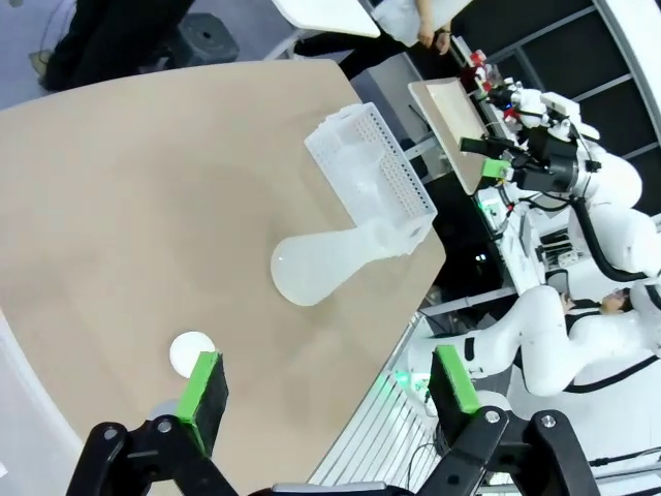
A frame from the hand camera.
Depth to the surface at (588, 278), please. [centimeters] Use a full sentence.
Seen from the camera, the surface at (588, 278) lies at a depth of 368.3 cm.
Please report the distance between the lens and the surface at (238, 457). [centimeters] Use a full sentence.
The distance from the camera to the surface at (238, 457) is 38.6 cm.
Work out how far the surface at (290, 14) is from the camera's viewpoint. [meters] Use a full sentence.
The surface at (290, 14) appears at a camera distance of 0.825 m.
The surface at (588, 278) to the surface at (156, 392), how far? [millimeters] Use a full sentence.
The surface at (588, 278) and the surface at (156, 392) are 4657 mm apart.
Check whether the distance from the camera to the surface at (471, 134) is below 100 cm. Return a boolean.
False
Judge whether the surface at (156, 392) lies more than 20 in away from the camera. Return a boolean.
False
